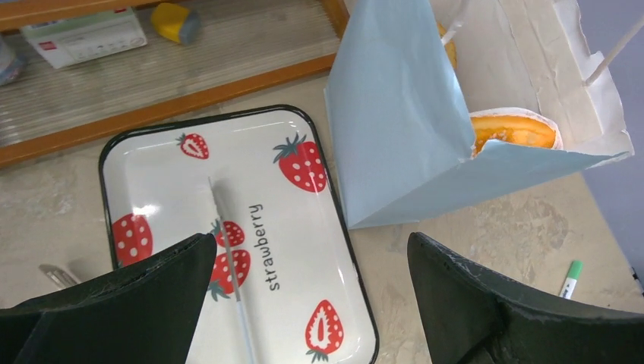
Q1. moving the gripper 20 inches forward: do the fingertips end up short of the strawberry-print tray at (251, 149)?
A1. No.

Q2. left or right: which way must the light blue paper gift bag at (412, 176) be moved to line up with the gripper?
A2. Left.

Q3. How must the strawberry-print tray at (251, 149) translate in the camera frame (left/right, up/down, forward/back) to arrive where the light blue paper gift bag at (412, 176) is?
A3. 6.5 inches right; 1.6 inches down; 7.0 inches back.

